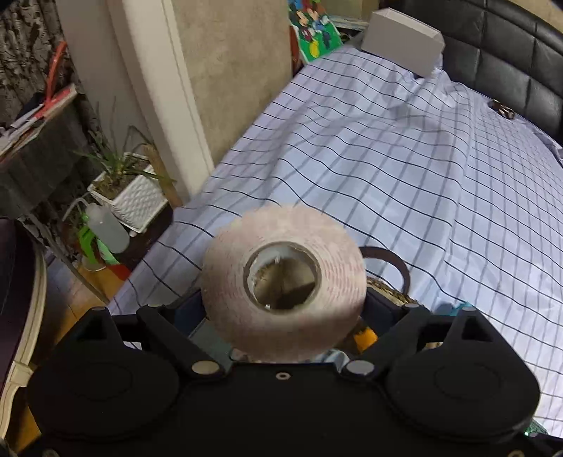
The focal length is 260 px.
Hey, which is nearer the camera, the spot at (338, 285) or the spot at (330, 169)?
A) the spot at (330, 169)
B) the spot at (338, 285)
B) the spot at (338, 285)
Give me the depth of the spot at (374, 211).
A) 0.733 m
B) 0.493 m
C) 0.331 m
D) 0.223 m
C) 0.331 m
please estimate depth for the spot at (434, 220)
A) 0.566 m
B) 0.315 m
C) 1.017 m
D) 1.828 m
B) 0.315 m
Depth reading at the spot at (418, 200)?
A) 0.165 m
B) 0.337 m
B) 0.337 m
